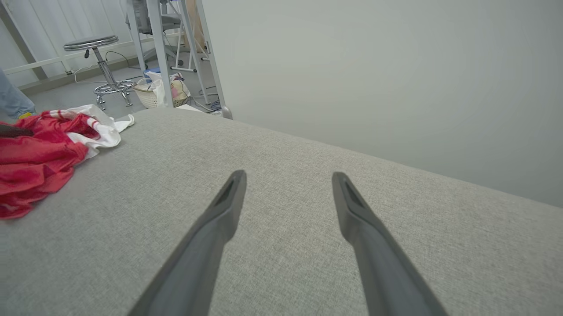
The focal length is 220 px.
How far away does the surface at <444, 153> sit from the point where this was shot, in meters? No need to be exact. About 0.43 meters
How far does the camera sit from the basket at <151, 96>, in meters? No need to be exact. About 1.34 meters
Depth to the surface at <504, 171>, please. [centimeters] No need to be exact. About 39 centimeters
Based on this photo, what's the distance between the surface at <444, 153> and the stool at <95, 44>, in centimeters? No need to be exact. About 192 centimeters
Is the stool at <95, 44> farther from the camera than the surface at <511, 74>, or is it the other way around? The stool at <95, 44>
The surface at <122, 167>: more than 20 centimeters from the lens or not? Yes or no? Yes
